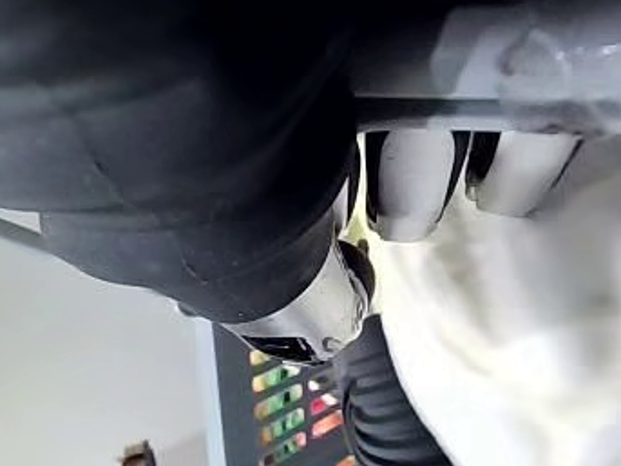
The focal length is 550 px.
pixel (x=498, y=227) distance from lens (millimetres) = 117
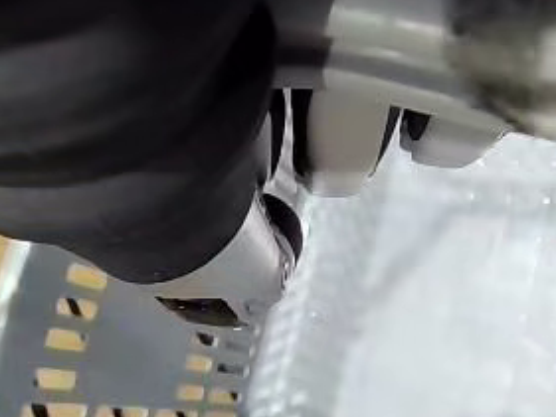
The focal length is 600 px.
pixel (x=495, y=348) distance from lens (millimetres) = 311
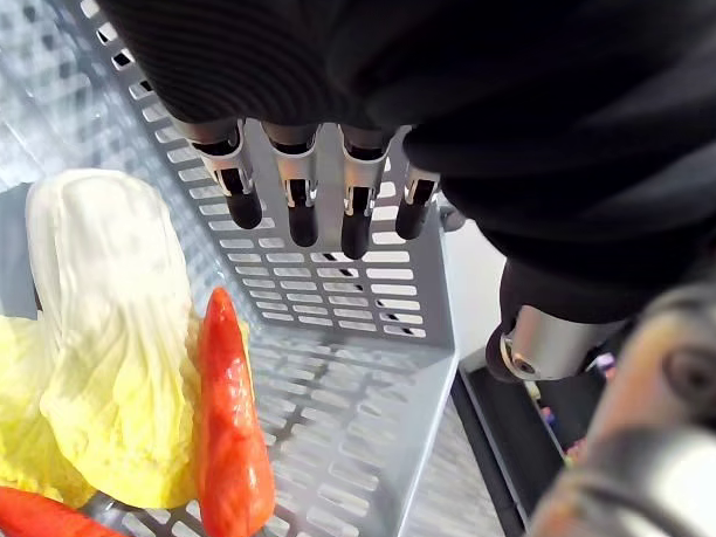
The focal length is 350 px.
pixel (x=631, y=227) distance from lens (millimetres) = 91
